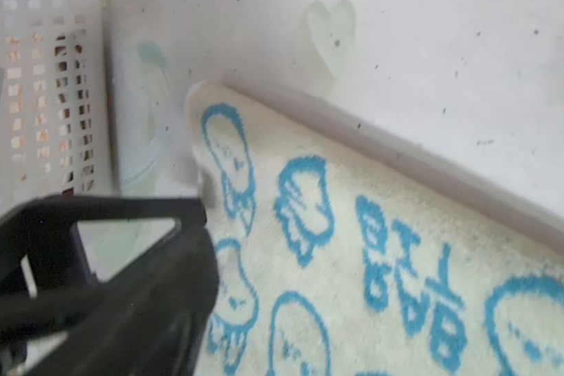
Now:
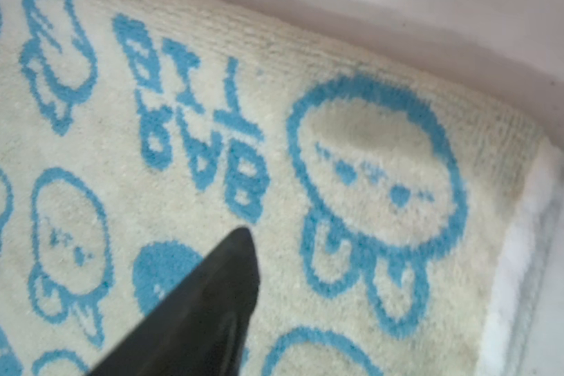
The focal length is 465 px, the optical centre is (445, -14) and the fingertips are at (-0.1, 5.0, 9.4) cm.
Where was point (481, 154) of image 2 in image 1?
out of view
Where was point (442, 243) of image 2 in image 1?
out of view
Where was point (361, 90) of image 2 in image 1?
[549, 290]
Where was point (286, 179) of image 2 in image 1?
[481, 344]
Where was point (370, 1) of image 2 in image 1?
[551, 191]
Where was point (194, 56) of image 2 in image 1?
[416, 237]
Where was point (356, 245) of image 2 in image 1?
out of view
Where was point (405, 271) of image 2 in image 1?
out of view
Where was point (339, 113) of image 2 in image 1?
[531, 305]
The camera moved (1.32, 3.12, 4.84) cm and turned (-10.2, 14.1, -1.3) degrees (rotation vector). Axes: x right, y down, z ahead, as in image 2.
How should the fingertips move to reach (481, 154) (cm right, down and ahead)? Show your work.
In image 1: out of view, so can't triangulate
Depth by eye ~ 10.3 cm
Right of the camera ~ 0.8 cm
Down from the camera ~ 3.5 cm
From the fingertips = (right, down, depth) - fingertips = (0.8, 3.5, 10.3) - (-0.1, 5.0, 9.4) = (0.9, -1.5, 0.9) cm
Is that point where the fingertips would close? maybe
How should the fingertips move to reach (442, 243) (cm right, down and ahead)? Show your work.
In image 1: out of view, so can't triangulate
Depth by eye ~ 11.0 cm
Right of the camera ~ -0.1 cm
Down from the camera ~ 5.7 cm
From the fingertips = (right, down, depth) - fingertips = (-0.1, 5.7, 11.0) - (-0.1, 5.0, 9.4) = (0.0, 0.7, 1.6) cm
Is that point where the fingertips would close? maybe
